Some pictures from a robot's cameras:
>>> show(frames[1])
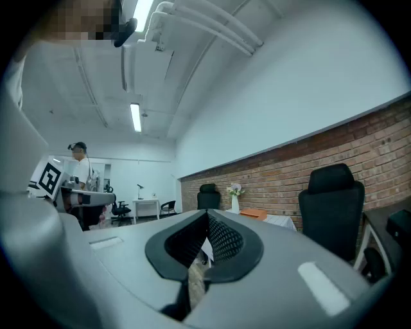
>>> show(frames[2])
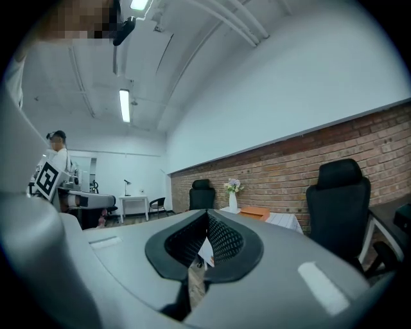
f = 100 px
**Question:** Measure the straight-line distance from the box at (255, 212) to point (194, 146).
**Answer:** approximately 1.4m

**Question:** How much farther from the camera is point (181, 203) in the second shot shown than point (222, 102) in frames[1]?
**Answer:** 1.1m

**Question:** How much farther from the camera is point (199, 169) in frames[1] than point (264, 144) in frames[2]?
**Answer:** 1.2m

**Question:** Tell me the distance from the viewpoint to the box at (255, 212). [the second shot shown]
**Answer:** approximately 0.8m

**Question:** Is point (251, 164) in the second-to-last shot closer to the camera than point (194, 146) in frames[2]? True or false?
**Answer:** true

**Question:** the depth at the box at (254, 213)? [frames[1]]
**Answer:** approximately 0.8m

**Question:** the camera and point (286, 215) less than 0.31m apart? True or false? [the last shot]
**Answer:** false

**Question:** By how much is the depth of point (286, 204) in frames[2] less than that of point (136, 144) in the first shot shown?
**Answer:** 2.6m

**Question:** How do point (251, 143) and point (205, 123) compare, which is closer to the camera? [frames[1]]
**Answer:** point (251, 143)

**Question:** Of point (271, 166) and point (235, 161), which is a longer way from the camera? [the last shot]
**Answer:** point (235, 161)

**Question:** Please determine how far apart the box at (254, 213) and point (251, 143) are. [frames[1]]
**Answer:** approximately 0.7m

